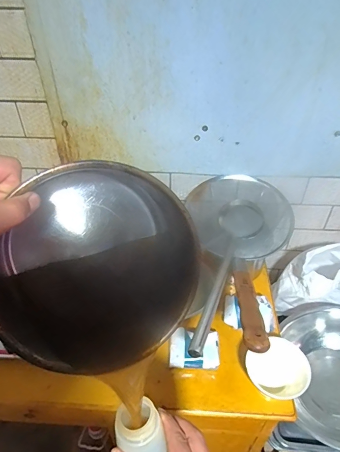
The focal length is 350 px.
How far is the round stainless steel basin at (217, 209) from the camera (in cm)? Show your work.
Edges: (191, 217), (294, 217)
True span: about 29.3 cm
Span in pixels = 294 - 191 = 103 px
Distance from the camera = focal length * true span / span in pixels = 350 * 29.3 / 103 = 99.6 cm
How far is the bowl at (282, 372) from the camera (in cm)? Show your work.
Edges: (245, 368), (311, 368)
True span: about 14.3 cm
Span in pixels = 311 - 245 = 66 px
Distance from the camera = focal length * true span / span in pixels = 350 * 14.3 / 66 = 75.8 cm
